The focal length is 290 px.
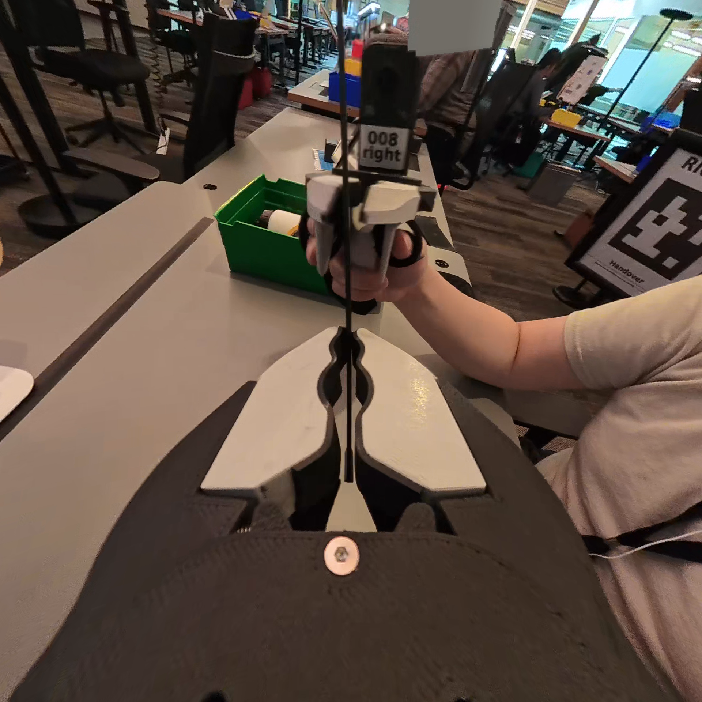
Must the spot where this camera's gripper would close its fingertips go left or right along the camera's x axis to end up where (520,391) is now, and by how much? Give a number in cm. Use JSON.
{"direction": "right", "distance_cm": 35.5}

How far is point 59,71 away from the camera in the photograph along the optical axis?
182.0cm

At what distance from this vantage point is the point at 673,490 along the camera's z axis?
0.274m

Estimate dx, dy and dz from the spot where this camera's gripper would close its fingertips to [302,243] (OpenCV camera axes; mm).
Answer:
(-42, -88, 119)

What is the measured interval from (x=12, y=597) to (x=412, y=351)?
18.80 inches

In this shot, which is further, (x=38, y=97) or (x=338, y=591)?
(x=38, y=97)

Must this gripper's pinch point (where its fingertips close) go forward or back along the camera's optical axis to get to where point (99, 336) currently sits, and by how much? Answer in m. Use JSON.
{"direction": "forward", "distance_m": 0.239}

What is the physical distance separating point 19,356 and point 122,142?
2.950 meters

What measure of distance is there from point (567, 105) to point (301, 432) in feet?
18.901

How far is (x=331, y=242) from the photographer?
0.192 m

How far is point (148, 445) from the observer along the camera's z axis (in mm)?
308

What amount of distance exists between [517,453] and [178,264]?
578 mm

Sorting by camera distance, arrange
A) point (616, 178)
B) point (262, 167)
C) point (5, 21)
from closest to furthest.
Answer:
point (262, 167) < point (5, 21) < point (616, 178)

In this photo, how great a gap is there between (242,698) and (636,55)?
7410mm

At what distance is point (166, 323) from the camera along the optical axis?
0.420 meters

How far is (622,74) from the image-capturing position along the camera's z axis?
4.434 meters

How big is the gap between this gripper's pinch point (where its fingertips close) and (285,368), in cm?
5.1

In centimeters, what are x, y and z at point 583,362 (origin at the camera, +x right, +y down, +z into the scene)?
(28.0, 1.3, 35.4)

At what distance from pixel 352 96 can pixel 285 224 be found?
1.452 meters

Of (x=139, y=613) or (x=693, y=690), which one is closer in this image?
(x=139, y=613)

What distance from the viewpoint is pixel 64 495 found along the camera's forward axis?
0.873 ft

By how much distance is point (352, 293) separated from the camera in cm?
26.0

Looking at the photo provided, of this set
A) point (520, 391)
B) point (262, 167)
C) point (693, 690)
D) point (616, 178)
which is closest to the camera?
point (693, 690)

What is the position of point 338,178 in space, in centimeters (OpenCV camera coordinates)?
(-0.8, -10.5, 17.9)

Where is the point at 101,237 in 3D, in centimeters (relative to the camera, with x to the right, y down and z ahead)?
(-43.5, -19.7, 51.3)

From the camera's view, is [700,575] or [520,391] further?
[520,391]

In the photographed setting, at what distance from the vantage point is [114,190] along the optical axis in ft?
3.451
